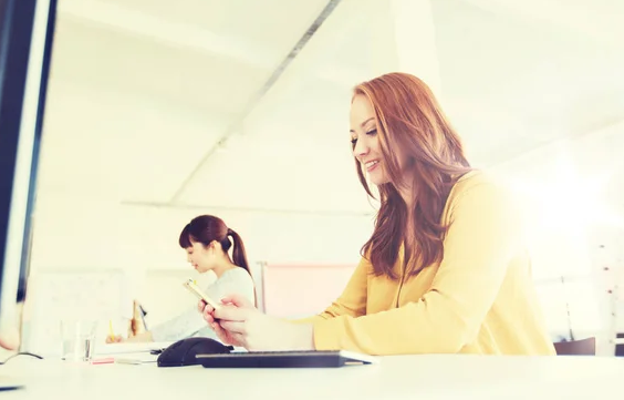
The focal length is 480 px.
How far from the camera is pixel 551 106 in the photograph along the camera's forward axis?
165 inches

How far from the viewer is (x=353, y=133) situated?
134 cm

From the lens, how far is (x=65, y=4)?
108 inches

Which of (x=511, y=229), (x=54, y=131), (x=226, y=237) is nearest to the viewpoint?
(x=511, y=229)

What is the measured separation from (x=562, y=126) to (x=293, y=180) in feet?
9.61

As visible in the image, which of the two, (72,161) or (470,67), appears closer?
(470,67)

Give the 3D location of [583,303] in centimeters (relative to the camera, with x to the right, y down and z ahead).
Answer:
(303, 115, 536)

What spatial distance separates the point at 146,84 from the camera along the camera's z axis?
11.7 feet

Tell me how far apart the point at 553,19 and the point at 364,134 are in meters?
2.37

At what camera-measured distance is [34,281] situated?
5523 millimetres

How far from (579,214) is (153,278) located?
524cm

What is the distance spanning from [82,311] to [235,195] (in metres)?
2.31

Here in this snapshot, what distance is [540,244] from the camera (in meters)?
5.72

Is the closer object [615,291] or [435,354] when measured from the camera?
[435,354]

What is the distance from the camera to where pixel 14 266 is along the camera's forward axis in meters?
0.30

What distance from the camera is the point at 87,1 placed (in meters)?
2.79

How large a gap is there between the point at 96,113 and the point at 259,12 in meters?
1.81

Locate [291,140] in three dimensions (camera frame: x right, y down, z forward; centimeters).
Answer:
(-20, -59, 473)

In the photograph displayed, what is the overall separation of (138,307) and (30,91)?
133 inches

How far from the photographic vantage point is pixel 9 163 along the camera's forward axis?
304mm

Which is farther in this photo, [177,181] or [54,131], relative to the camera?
[177,181]

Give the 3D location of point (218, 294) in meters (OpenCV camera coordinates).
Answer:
(-0.44, 0.44, 2.25)

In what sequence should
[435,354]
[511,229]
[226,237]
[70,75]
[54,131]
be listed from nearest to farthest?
[435,354]
[511,229]
[226,237]
[70,75]
[54,131]
